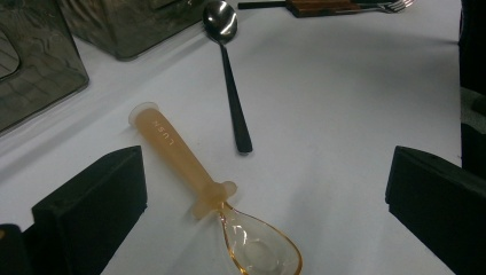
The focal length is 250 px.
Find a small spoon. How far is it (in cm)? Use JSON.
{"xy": [264, 252], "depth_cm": 12.8}
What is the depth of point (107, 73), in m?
0.198
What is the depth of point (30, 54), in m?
0.143
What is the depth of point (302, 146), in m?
0.178
